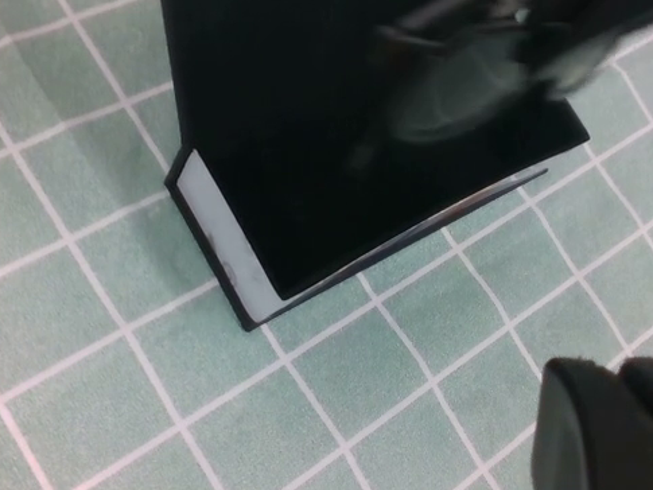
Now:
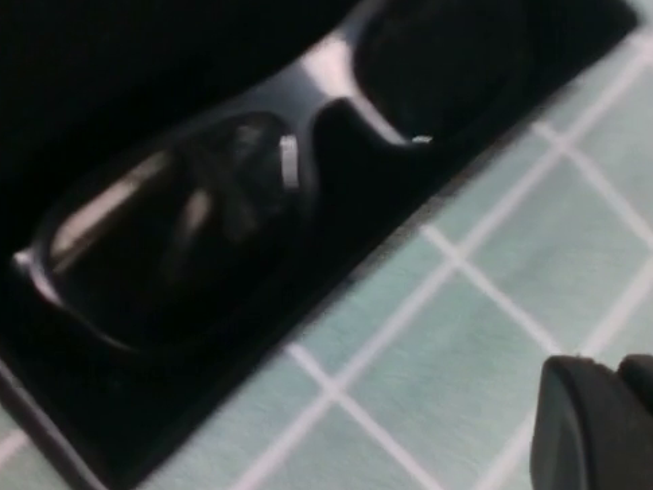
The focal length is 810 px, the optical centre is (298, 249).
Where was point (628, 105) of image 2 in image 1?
[574, 188]
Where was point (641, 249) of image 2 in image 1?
[564, 270]
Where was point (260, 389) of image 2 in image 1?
[337, 291]
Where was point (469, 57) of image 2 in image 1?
[482, 136]
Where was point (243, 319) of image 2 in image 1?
[346, 237]
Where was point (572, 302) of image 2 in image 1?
[518, 289]
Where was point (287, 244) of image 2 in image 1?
[373, 207]
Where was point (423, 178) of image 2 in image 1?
[447, 192]
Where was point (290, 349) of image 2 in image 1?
[357, 274]
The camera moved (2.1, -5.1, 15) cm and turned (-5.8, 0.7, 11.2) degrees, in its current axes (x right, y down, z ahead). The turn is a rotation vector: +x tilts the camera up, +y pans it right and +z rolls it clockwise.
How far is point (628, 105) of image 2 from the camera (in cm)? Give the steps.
Match in image 1: (574, 188)
Lens distortion: small
With the camera's turn undone = (574, 188) rotated by (5.8, -0.7, -11.2) degrees = (542, 53)
Parallax in x = 542 - 628 = -86 px
Pixels from centre = 542 - 298 = 244 px
Depth = (focal length · move right - pixels from centre · move ahead) / parallax = (810 · 2.1 - 244 · 15) / (-86) = (1701 - 3660) / (-86) = -1959 / (-86) = 22.8 cm
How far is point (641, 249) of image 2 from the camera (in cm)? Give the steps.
Match in image 1: (564, 270)
Lens distortion: small
With the camera's turn undone = (564, 270) rotated by (5.8, -0.7, -11.2) degrees = (546, 137)
Parallax in y = 137 - 249 = -112 px
Pixels from centre = 137 - 249 = -112 px
Depth = (focal length · move down - pixels from centre · move ahead) / parallax = (810 · (-5.1) - (-112) · 15) / (-112) = (-4131 - (-1680)) / (-112) = -2451 / (-112) = 21.9 cm
